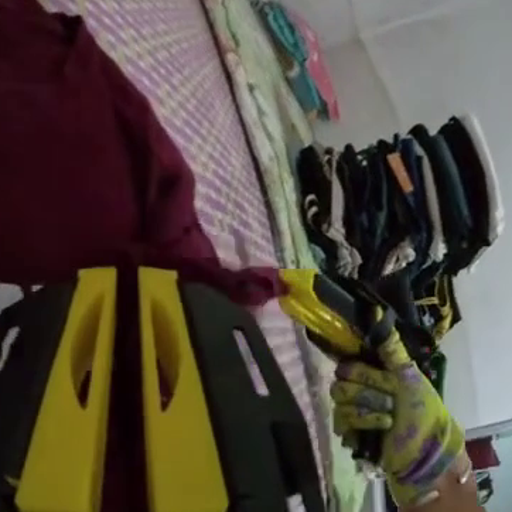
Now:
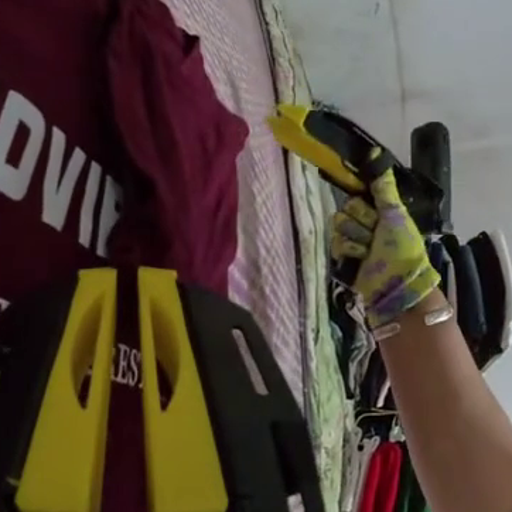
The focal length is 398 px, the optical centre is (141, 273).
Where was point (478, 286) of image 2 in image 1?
[458, 180]
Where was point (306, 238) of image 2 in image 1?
[268, 167]
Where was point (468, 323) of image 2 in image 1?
[452, 221]
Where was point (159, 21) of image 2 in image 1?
[21, 24]
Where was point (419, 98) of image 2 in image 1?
out of view
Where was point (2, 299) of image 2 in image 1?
out of view
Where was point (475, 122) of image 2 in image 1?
out of view
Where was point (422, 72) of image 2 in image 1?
out of view
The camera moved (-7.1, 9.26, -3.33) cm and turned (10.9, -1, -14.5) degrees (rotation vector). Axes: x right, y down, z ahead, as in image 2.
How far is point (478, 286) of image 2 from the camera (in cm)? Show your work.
Same point in image 1: (458, 180)
Lens distortion: too large to triangulate
Depth ≈ 91.3 cm
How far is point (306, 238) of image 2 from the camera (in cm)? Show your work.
Same point in image 1: (268, 167)
Lens distortion: too large to triangulate
Depth ≈ 102.8 cm
